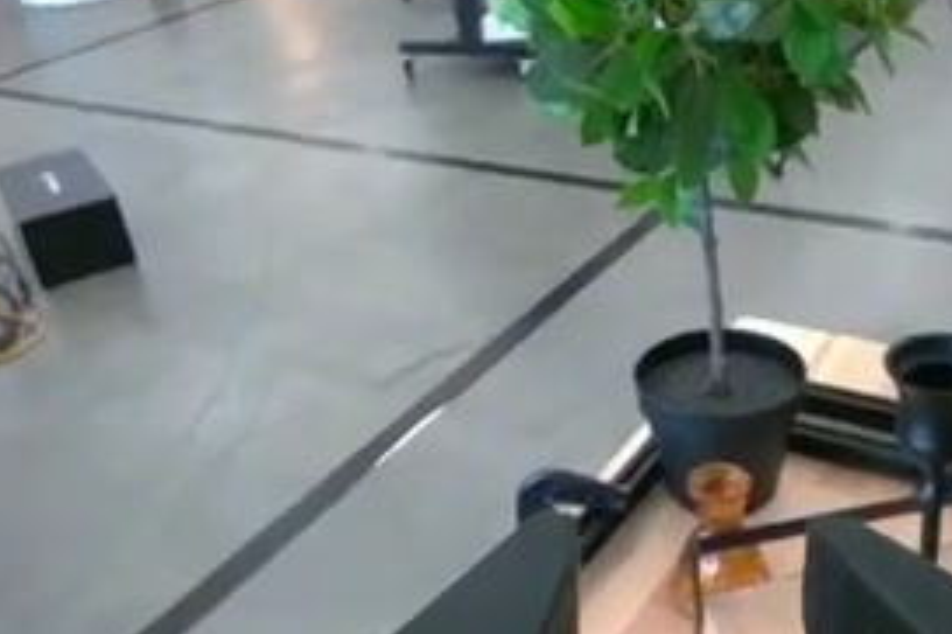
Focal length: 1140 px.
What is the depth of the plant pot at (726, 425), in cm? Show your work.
Actual size ≈ 10.1 cm
Edge pixels: (645, 420), (792, 420)
Size in the image = 792 − 645 = 147 px
Depth = focal length × actual size ÷ size in the image = 1140 × 10.1 ÷ 147 = 78.3 cm
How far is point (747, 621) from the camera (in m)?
0.516
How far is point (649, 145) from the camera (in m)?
0.616
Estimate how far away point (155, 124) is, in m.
4.381
